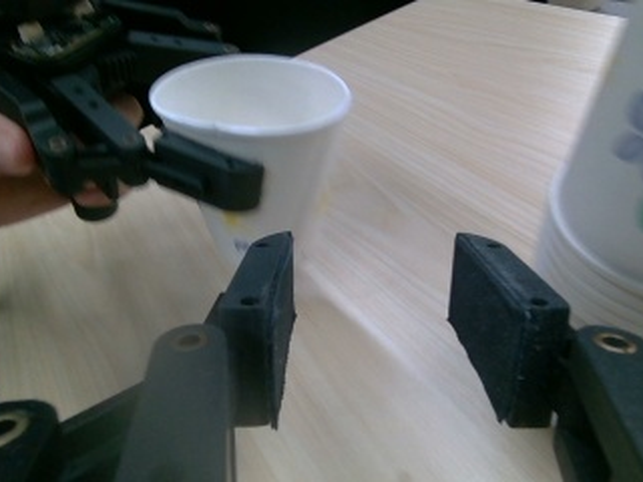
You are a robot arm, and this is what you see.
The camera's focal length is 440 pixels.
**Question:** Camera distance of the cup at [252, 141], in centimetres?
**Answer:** 15.4 centimetres

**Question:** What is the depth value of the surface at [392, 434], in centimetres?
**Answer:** 19.3 centimetres

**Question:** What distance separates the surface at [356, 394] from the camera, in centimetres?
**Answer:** 20.9 centimetres

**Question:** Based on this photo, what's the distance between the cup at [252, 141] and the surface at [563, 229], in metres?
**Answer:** 0.105 metres

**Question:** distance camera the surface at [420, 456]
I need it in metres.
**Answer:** 0.184 metres

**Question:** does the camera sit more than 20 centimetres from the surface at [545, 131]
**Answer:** yes

